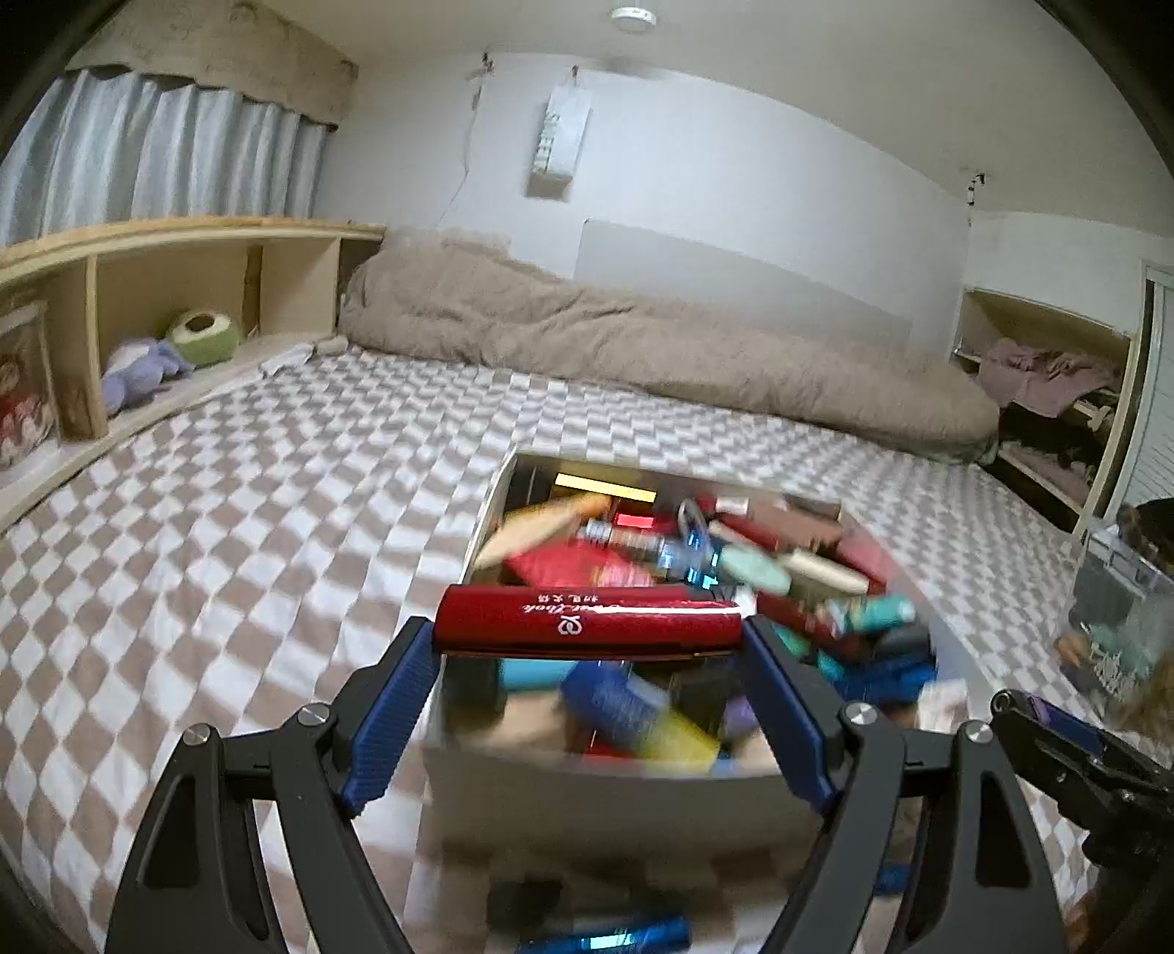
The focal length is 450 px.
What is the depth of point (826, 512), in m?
0.375
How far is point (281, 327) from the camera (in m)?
0.898
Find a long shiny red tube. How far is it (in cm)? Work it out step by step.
Position in the image: (483, 621)
Opposite edges: (586, 658), (587, 587)
Size in pixels = √((587 − 586)² + (658 − 587)²) = 71 px
Actual size ≈ 1.9 cm
Depth = focal length × actual size / size in pixels = 450 × 1.9 / 71 = 12.0 cm
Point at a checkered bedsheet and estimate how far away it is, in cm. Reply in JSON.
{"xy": [246, 555], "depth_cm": 30.8}
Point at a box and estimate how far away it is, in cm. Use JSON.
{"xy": [527, 796], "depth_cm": 13.8}
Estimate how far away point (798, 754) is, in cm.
6.9
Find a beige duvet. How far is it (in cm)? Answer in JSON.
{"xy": [450, 299], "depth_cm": 92.2}
